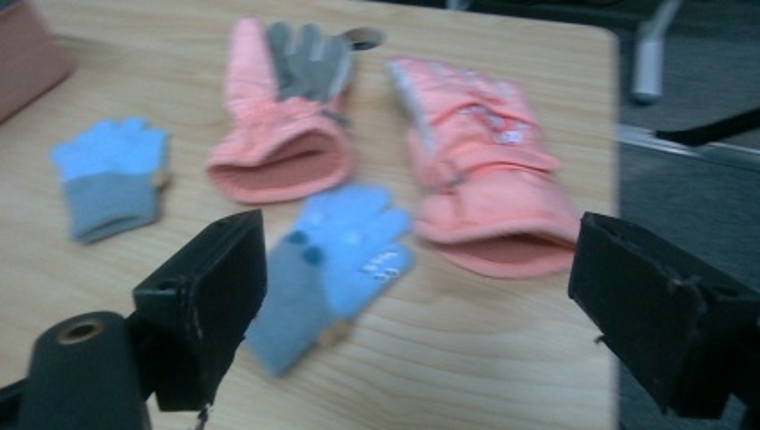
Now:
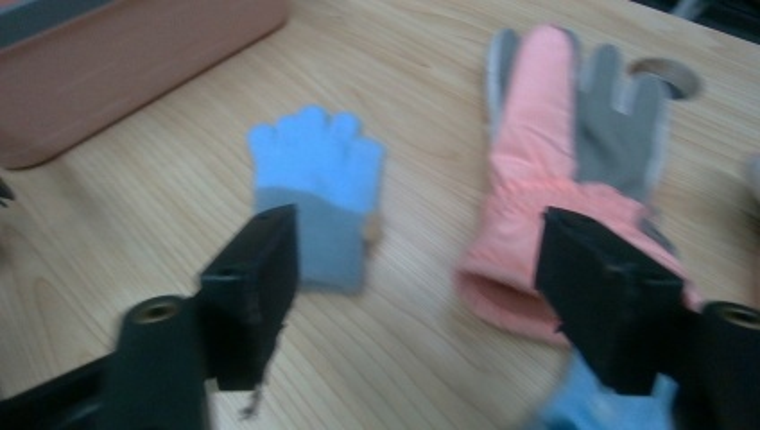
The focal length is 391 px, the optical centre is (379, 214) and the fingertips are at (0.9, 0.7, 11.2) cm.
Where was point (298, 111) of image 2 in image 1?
[91, 127]
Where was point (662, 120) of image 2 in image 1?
[344, 59]
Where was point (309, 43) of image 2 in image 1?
[95, 82]
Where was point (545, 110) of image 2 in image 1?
[251, 66]
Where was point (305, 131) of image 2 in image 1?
[98, 137]
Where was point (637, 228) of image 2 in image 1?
[316, 115]
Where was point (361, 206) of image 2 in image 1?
[148, 169]
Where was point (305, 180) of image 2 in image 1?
[102, 166]
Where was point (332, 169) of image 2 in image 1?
[123, 154]
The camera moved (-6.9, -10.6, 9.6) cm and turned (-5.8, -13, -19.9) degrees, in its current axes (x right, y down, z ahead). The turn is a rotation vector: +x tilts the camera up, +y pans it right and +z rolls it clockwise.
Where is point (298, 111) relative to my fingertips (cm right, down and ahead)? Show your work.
Same point in image 1: (91, 127)
Lens distortion: small
Corrected for the turn = (91, 127) rotated by (5.8, 13, 19.9) degrees = (248, 26)
Disparity in y = 26 - 111 = -85 px
Pixels from centre = 26 - 214 = -188 px
Depth = (focal length · move down - pixels from centre · move ahead) / disparity = (391 · (-10.6) - (-188) · 9.6) / (-85) = (-4144.6 - (-1804.8)) / (-85) = -2339.8 / (-85) = 27.5 cm
Right of the camera = (x - centre x) · depth / focal length = (298 - 379) · 27.5 / 391 = -5.7 cm
Down from the camera = (y - centre y) · depth / focal length = (111 - 214) · 27.5 / 391 = -7.2 cm
Offset = (right, down, depth) - fingertips = (-5.7, -7.2, 27.5) - (0.9, 0.7, 11.2) = (-6.6, -7.9, 16.3) cm
Between the fingers? no
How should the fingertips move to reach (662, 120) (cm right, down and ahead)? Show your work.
Same point in image 1: (344, 59)
Lens distortion: small
Corrected for the turn = (344, 59) rotated by (5.8, 13, 19.9) degrees = (498, 21)
Disparity in x = 498 - 662 = -164 px
Pixels from centre = 498 - 379 = 119 px
Depth = (focal length · move right - pixels from centre · move ahead) / disparity = (391 · (-6.9) - 119 · 9.6) / (-164) = (-2697.9 - 1142.4) / (-164) = -3840.3 / (-164) = 23.4 cm
Right of the camera ≈ 17.1 cm
Down from the camera ≈ -5.7 cm
Offset = (right, down, depth) - fingertips = (17.1, -5.7, 23.4) - (0.9, 0.7, 11.2) = (16.2, -6.4, 12.2) cm
Between the fingers? no
